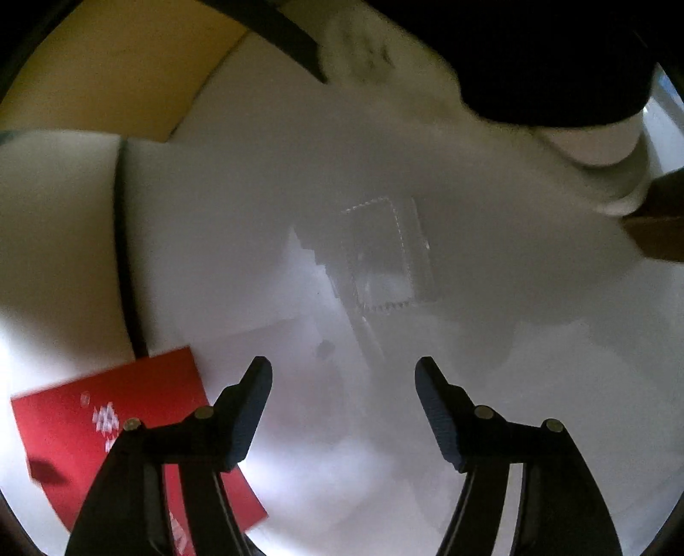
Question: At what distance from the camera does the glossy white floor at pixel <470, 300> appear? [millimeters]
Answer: 143 mm

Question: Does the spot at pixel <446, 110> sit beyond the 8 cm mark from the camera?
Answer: yes

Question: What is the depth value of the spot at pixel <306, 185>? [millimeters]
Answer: 184 mm

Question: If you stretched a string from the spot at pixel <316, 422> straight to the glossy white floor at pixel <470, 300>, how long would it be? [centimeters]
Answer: 15.7 cm

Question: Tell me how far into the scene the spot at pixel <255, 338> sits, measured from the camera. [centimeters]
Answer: 22.7 cm

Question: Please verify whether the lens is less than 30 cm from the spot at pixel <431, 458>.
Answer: yes

